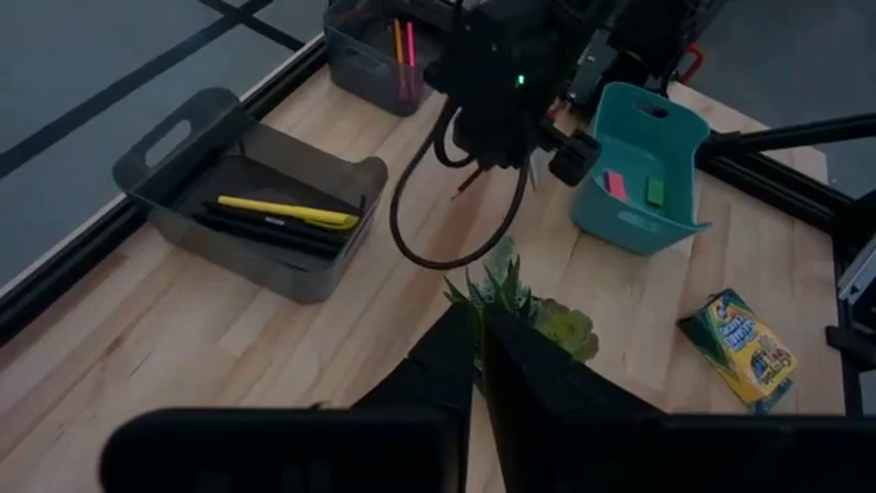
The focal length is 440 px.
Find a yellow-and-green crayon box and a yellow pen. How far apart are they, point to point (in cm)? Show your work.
Yellow-and-green crayon box: pixel (737, 343), depth ≈ 45.7 cm
Yellow pen: pixel (330, 219), depth ≈ 44.3 cm
Gap in the image plane ≈ 43.7 cm
Depth gap = 45.7 - 44.3 = 1.4 cm
Straight-line distance = √(gap in the image plane² + depth gap²) = √(43.7² + 1.4²) = 43.7 cm
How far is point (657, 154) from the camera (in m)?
0.601
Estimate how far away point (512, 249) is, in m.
0.489
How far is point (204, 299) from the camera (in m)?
0.392
